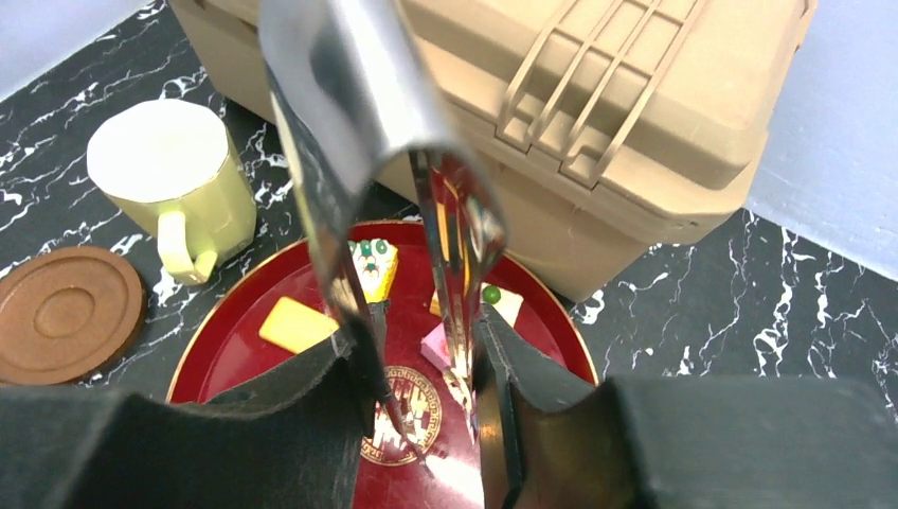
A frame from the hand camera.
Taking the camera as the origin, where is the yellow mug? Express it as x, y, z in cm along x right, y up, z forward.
-18.0, 6.3, 28.7

